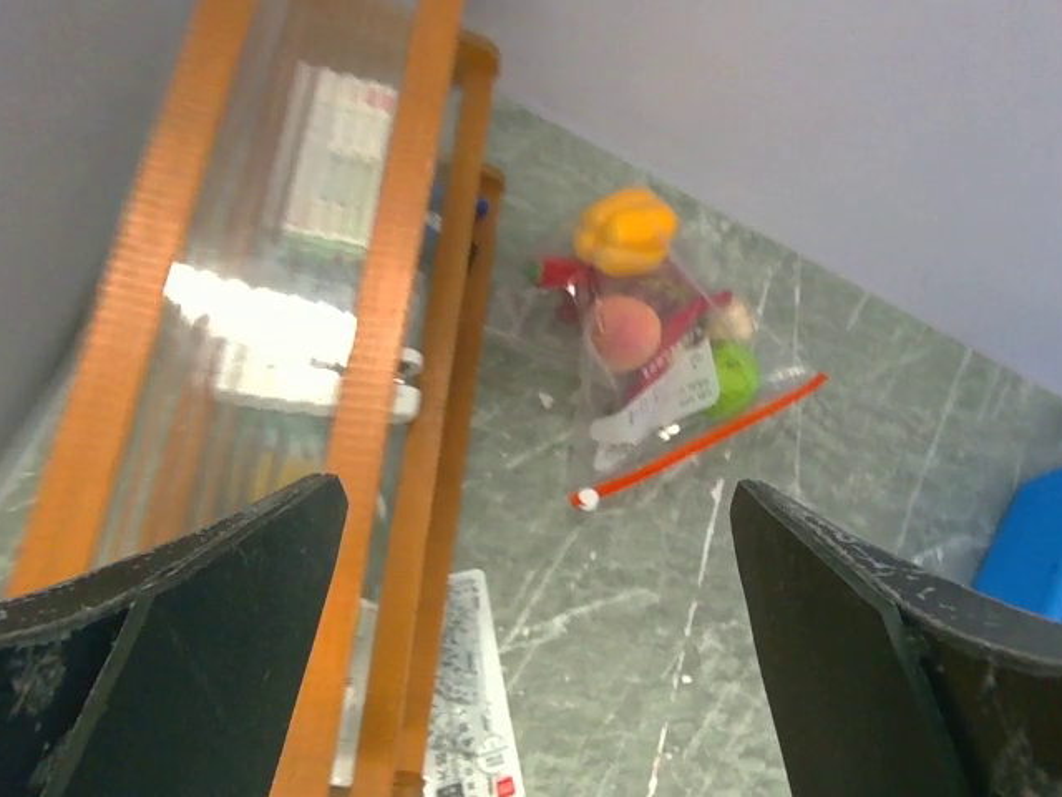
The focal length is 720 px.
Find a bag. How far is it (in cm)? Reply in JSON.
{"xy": [659, 357], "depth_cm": 58.7}
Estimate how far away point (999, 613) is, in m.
0.079
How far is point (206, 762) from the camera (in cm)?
9.4
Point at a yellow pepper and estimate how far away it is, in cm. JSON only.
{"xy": [626, 231], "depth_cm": 59.9}
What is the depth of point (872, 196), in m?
0.674
